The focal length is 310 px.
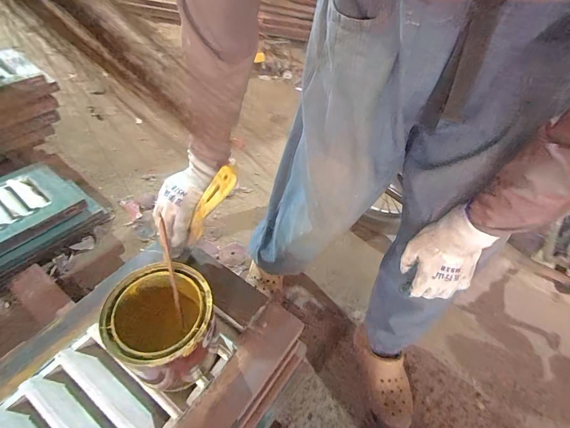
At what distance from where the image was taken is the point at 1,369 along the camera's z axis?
38.7 cm

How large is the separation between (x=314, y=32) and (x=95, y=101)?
141.8 cm

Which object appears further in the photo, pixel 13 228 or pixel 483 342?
pixel 483 342

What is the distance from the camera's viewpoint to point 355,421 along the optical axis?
72.8 cm

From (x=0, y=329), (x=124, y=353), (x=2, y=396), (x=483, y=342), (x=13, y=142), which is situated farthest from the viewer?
(x=13, y=142)

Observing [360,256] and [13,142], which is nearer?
[360,256]

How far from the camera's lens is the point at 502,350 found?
2.901 feet

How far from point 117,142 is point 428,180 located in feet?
4.377

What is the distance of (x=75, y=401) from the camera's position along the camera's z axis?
387mm

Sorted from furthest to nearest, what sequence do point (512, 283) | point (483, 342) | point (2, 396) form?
point (512, 283), point (483, 342), point (2, 396)

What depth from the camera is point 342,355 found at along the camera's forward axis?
83.1 cm

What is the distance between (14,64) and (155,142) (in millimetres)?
551

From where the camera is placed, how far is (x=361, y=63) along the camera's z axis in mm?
409

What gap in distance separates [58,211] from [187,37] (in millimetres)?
752

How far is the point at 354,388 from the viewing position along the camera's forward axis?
30.61 inches

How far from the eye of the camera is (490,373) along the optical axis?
33.01 inches

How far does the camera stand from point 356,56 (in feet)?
1.337

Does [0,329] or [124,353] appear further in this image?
[0,329]

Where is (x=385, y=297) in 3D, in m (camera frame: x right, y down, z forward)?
(0.215, 0.179, 0.672)

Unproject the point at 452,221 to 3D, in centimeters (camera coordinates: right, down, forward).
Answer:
(23.0, 1.0, 43.2)

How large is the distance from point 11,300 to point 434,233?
1.029 metres

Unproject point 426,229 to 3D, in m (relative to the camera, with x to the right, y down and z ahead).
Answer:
(0.209, 0.023, 0.467)

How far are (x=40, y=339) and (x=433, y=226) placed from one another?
0.561 meters
